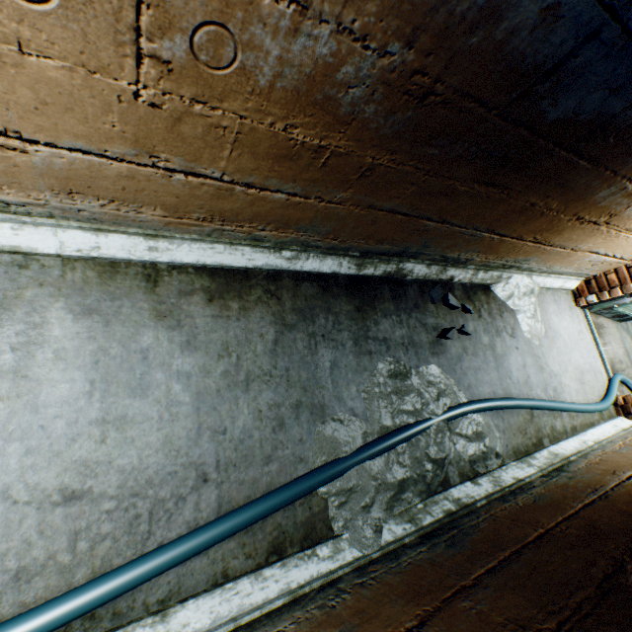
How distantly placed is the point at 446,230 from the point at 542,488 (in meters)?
1.83

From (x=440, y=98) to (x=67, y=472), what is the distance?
196cm

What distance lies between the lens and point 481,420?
2.40 meters

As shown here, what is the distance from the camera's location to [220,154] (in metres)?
1.14

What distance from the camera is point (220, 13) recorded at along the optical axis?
2.41ft

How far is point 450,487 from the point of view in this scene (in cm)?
213

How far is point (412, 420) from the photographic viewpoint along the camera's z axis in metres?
2.09

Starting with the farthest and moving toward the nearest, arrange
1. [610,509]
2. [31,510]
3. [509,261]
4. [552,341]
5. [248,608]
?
[552,341] → [509,261] → [610,509] → [248,608] → [31,510]

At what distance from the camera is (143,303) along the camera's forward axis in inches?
61.8

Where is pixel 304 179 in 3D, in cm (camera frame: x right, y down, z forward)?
(-5, -58, 134)

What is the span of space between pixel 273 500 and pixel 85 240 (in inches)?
58.6

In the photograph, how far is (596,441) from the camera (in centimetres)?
294

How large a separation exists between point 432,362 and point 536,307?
1.75 meters

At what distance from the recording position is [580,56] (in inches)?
38.7

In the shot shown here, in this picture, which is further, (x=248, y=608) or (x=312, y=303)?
(x=312, y=303)

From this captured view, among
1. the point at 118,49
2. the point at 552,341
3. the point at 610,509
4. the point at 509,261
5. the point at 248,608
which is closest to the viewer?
the point at 118,49

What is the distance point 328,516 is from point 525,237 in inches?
90.6

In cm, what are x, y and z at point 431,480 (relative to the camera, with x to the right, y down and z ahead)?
(74, 105, 202)

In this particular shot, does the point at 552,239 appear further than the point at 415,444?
Yes

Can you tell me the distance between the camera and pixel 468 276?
283 centimetres

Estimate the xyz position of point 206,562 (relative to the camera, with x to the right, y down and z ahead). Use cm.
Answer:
(-48, 108, 139)

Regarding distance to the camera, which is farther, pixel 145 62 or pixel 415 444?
pixel 415 444

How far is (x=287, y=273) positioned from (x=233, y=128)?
3.43 feet
